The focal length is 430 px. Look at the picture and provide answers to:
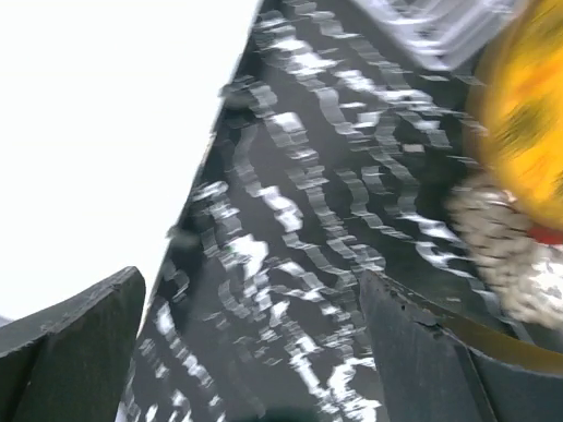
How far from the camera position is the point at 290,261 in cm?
38.8

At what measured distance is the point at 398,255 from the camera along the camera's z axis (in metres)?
0.346

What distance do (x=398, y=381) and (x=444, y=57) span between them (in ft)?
1.021

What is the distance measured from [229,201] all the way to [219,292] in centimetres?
9.2

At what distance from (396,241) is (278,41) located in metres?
0.230

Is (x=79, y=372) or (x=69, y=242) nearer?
(x=79, y=372)

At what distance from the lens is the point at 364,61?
38.4 centimetres

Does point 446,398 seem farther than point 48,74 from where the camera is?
No

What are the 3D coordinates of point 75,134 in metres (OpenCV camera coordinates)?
(-0.197, -0.073, 0.398)

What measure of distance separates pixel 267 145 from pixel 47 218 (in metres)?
0.224

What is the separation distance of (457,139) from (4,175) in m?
0.405

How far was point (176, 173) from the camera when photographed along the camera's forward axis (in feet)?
1.346

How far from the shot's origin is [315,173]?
0.390 metres

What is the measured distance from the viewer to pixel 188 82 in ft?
1.340

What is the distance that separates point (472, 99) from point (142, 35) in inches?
11.80

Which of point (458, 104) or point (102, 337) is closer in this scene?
point (102, 337)

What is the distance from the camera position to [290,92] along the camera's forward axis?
1.358 ft

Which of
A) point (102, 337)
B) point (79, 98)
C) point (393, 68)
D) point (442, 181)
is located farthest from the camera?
point (79, 98)

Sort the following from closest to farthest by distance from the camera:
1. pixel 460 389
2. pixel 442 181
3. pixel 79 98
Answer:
pixel 460 389 < pixel 442 181 < pixel 79 98

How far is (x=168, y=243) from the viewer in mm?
410

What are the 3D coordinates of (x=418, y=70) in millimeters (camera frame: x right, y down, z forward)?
(113, -117, 362)

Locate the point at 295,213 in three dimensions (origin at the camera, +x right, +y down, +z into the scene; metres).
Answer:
(0.012, 0.002, 0.393)

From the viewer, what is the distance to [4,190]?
39.1cm
